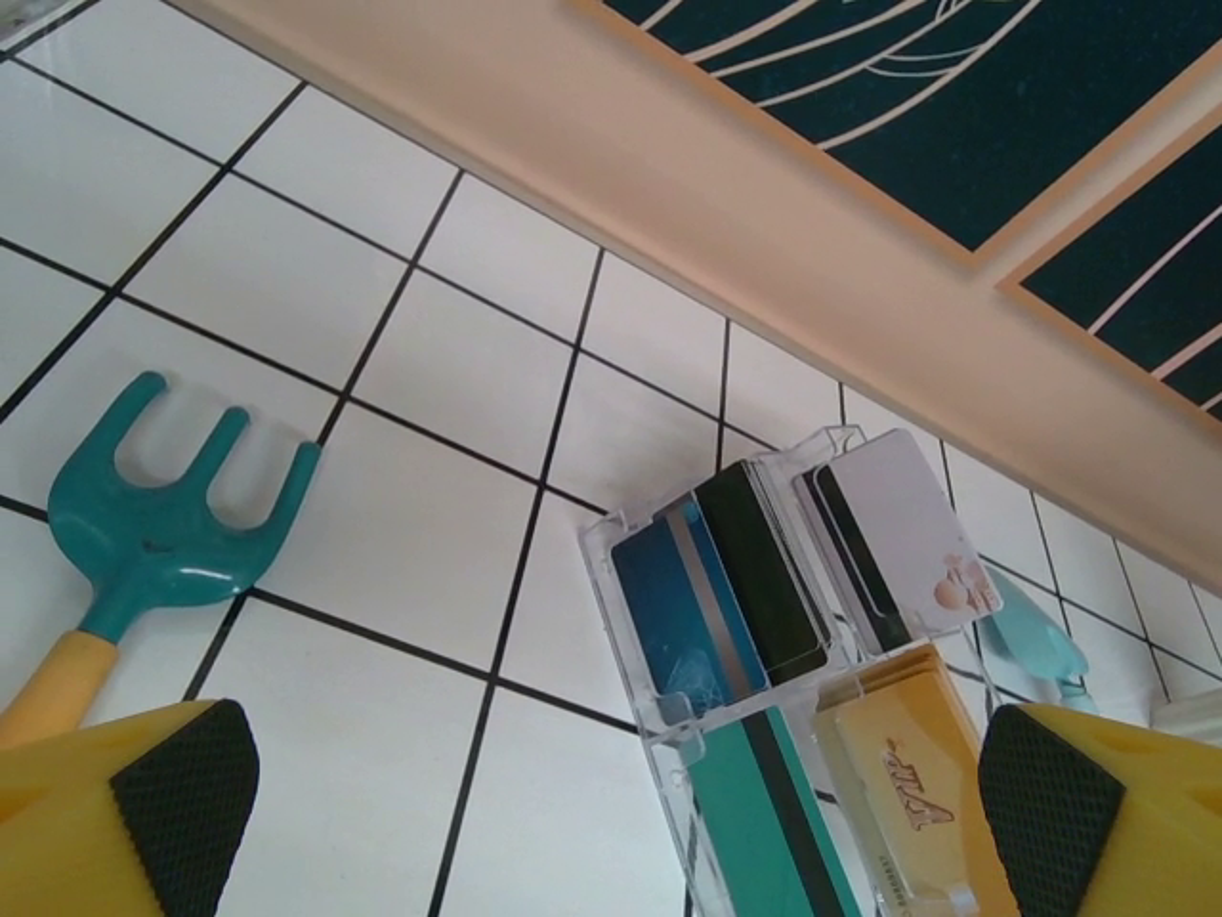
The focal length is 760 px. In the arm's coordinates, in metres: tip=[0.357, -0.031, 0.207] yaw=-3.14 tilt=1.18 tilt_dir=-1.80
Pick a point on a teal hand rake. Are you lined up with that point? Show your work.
Teal hand rake: at (149, 545)
Spot straight below the gripper: below the image
Error right in the image ≈ -0.076 m
Error up in the image ≈ 0.098 m
Image right, in the arm's axes = (cos(yaw), sin(yaw)) = (cos(-3.14), sin(-3.14)) = (-1.000, -0.002)
Image up, in the arm's axes = (-sin(yaw), cos(yaw)) = (0.002, -1.000)
Move = error right * image right + error up * image up = -0.076 * (-1.000, -0.002) + 0.098 * (0.002, -1.000) = (0.076, -0.098) m
New position = tip + move = (0.357, -0.031) + (0.076, -0.098) = (0.433, -0.129) m
Length of the move = sqrt(0.076^2 + (-0.098)^2) = 0.124 m
Lined up (within 0.02 m)? 0.124 >= 0.02, so no
